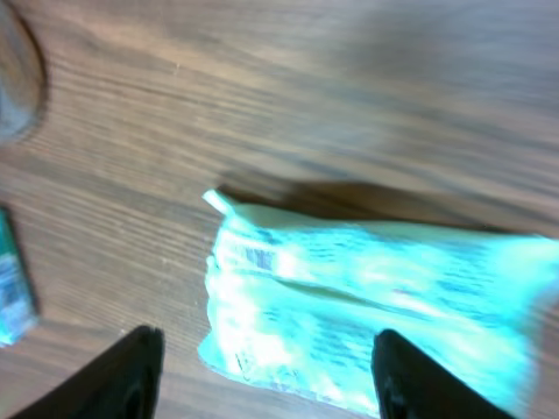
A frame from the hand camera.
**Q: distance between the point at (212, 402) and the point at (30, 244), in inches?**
Approximately 5.3 inches.

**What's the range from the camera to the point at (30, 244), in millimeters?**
The depth is 209 millimeters.

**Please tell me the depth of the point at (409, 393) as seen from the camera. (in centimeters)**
About 7.2 centimeters from the camera.

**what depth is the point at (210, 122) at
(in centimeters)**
Around 15.6 centimeters.

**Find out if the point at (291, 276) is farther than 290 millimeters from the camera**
no

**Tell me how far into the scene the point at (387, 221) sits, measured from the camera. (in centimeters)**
The depth is 14.8 centimeters.

